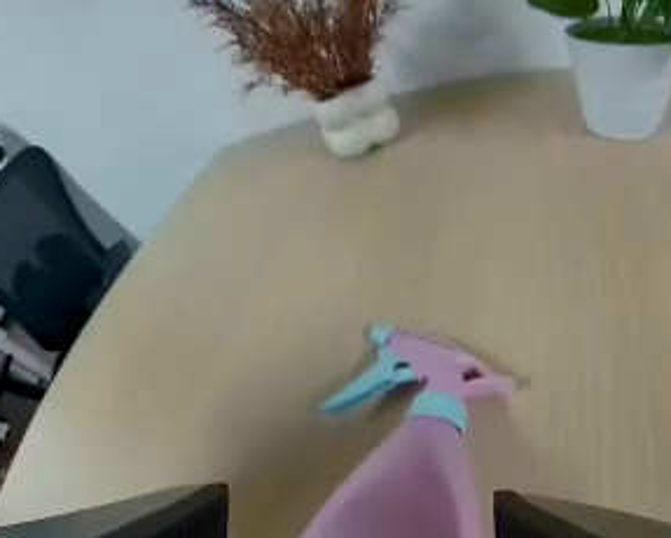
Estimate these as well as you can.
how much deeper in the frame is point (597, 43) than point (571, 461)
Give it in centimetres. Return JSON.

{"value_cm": 8.9}

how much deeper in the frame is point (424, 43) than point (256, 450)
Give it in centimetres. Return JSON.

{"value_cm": 25.1}

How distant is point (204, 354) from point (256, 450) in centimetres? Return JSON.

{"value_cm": 13.4}

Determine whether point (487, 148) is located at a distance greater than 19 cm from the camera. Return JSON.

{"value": true}

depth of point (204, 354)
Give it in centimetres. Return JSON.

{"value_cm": 33.7}

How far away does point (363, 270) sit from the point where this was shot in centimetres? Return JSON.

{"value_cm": 31.2}

